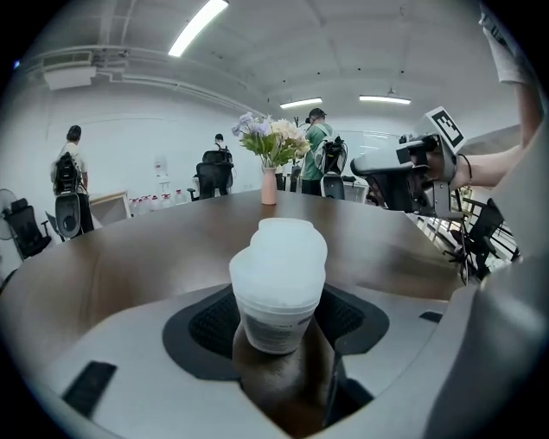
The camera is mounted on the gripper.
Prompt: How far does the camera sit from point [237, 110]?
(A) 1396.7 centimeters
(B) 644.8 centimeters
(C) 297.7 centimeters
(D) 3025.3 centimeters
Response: C

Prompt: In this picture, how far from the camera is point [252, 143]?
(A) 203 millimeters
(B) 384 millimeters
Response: B

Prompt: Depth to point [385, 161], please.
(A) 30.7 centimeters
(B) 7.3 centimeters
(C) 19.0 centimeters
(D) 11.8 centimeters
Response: D

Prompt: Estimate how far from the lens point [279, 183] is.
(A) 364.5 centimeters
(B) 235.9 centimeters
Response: A

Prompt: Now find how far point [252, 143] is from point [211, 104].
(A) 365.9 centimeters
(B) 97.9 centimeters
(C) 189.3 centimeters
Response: A

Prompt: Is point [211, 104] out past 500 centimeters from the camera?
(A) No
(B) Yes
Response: A

